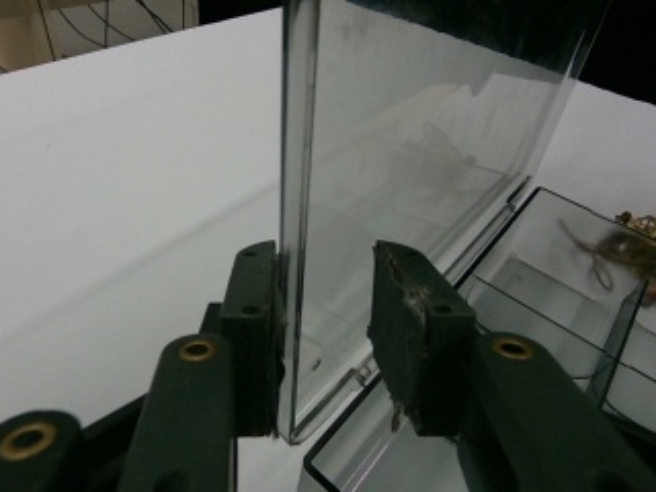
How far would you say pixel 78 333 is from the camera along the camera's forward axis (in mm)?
181

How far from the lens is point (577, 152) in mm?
369

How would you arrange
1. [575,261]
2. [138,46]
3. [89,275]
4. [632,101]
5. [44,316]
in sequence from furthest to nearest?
1. [632,101]
2. [138,46]
3. [575,261]
4. [89,275]
5. [44,316]

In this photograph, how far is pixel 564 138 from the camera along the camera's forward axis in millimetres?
384

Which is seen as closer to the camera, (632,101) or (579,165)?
(579,165)

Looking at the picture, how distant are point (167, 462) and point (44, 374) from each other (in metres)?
0.153

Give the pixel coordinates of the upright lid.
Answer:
(411,154)

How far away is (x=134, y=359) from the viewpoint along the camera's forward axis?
0.580 feet

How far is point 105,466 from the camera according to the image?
0.195 ft

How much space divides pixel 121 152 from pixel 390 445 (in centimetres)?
23.5

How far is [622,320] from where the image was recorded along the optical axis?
0.210 m

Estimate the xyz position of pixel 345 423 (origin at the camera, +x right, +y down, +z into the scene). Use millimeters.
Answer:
(4, 44, 112)

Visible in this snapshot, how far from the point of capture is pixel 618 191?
33.3cm

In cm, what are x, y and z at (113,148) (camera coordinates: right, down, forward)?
(-14.0, -6.4, 27.9)

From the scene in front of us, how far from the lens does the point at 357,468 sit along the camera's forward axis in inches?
6.31

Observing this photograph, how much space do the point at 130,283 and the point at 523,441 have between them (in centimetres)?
18.9

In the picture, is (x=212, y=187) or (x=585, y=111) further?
(x=585, y=111)

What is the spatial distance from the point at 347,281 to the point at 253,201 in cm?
17.1
